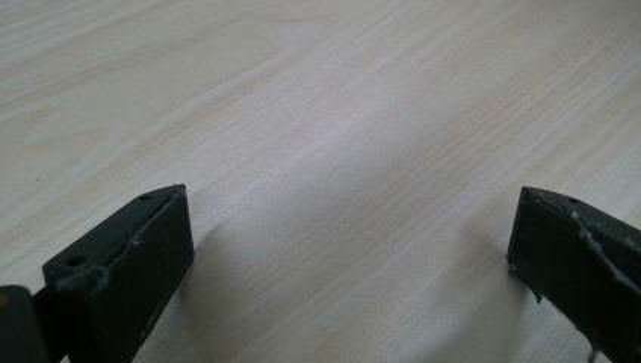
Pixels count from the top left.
whether the surface at (274, 322) is farther from the viewer than the surface at (153, 232)
True or false?
Answer: true
Distance between the surface at (176, 126) and the surface at (153, 232) please
(in millimetres)
Answer: 82 millimeters or so.
Checking: how far is the surface at (176, 126) from my camera right now (millimetres)?
Answer: Around 144 millimeters.
please estimate depth for the surface at (212, 20)
(in millimetres)
Answer: Roughly 171 millimeters from the viewpoint.
which one closer to camera, the surface at (105, 227) or the surface at (534, 145)?
Answer: It looks like the surface at (105, 227) is nearer.
